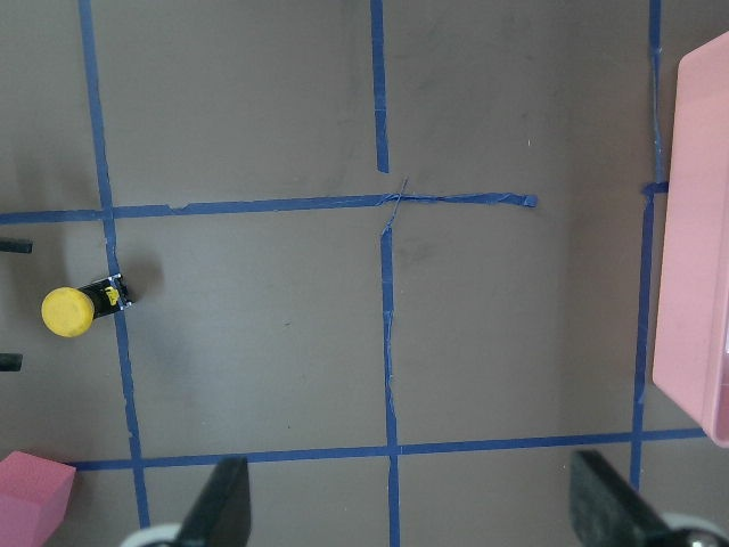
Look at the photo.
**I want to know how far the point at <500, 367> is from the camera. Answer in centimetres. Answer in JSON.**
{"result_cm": 49.3}

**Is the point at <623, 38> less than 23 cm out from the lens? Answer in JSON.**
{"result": false}

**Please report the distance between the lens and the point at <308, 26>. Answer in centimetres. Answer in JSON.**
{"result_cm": 44.4}

